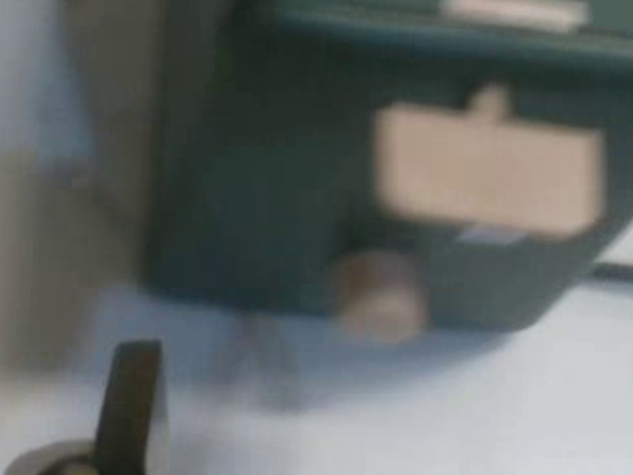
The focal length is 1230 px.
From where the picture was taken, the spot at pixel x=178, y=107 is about 348 millimetres away.
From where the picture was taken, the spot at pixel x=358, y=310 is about 356 millimetres away.
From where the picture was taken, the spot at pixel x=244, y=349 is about 397 millimetres away.
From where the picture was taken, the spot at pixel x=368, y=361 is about 406 millimetres away.
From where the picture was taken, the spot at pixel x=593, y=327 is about 434 millimetres away.
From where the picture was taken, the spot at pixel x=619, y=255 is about 452 millimetres away.
